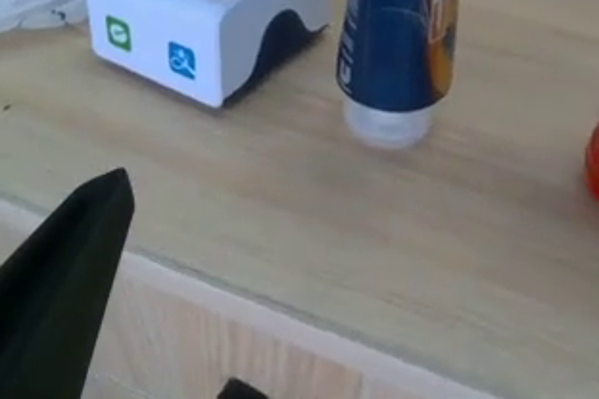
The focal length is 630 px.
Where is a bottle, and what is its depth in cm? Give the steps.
Location: (398, 41)
Opposite edges: (349, 0), (456, 10)
Size in pixels = sqrt((456 - 349)^2 + (10 - 0)^2) = 107 px
Real size: about 4.9 cm
Depth = focal length * real size / size in pixels = 630 * 4.9 / 107 = 28.9 cm
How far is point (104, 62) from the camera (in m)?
0.372
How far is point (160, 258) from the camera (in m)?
0.279
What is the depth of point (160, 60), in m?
0.342
